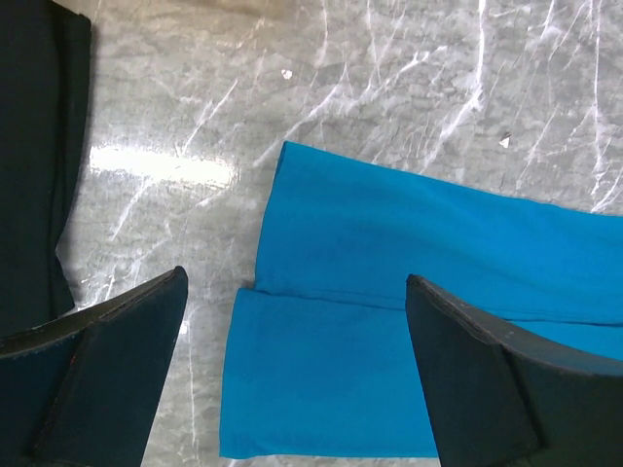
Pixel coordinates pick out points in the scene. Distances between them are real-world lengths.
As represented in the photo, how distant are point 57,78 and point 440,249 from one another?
270 mm

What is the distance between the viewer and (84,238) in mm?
240

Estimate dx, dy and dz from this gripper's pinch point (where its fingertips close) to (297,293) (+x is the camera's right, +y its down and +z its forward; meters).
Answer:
(-0.003, 0.023, 0.120)

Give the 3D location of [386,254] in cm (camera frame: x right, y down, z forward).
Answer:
(5.6, 1.4, 28.0)

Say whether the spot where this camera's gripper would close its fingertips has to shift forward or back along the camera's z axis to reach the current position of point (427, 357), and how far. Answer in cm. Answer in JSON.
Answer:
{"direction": "back", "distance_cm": 2.8}

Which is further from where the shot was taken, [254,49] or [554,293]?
[554,293]

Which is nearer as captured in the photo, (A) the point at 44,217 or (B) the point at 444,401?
(B) the point at 444,401

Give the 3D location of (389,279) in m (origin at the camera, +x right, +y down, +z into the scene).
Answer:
(0.059, 0.032, 0.282)

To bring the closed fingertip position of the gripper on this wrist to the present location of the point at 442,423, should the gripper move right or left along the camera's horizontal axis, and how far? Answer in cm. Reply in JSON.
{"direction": "right", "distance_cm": 4.3}

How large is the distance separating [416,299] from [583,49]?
11.97 inches

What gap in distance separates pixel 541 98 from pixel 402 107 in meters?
0.121

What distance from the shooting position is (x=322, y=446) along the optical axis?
28.3cm

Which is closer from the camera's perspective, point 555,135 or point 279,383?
point 279,383

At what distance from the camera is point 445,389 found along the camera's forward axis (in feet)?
0.346

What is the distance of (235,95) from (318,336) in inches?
6.94

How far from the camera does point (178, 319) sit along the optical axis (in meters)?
0.142

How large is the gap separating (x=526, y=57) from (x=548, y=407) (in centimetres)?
31.7

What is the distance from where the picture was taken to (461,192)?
0.948 ft

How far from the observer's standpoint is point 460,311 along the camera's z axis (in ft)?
0.336

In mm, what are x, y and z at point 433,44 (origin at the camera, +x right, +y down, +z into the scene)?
(91, -141, 278)

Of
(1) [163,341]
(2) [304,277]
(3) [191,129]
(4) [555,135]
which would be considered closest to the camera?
(1) [163,341]

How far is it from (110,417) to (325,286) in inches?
7.45

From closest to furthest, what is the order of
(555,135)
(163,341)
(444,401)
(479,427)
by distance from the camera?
(479,427) < (444,401) < (163,341) < (555,135)

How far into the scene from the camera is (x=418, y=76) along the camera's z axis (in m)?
0.278

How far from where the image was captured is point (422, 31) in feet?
0.905

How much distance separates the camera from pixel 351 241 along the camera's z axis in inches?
10.78

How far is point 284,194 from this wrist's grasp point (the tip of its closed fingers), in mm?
123
